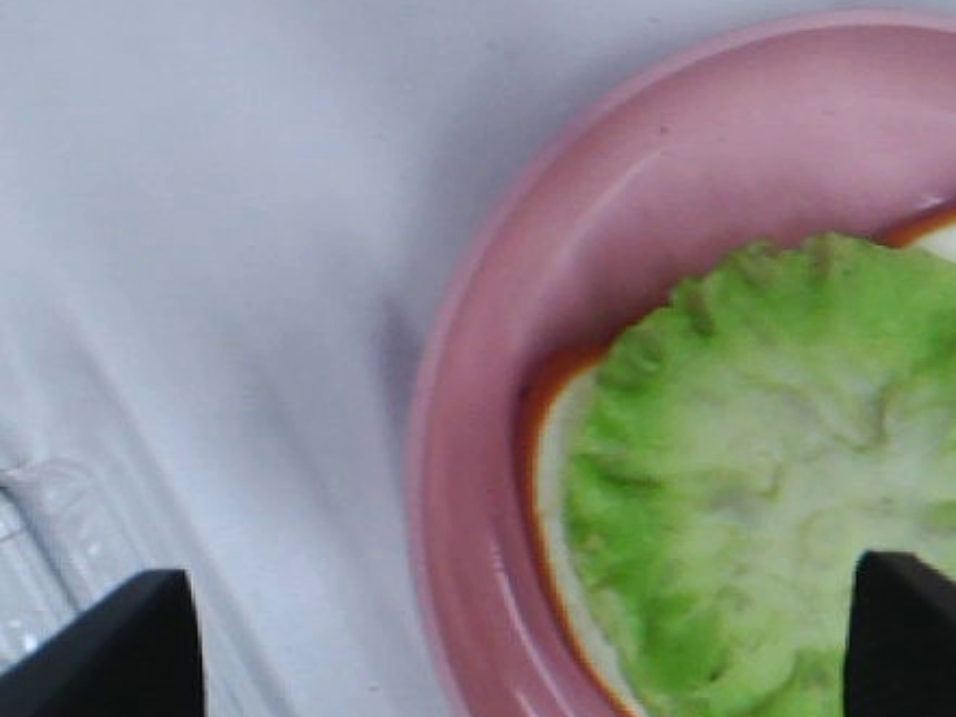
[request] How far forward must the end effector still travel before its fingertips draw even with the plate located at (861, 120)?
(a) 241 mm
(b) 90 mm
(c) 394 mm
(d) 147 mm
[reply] (d)
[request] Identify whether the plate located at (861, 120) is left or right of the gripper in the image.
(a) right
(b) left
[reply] (a)
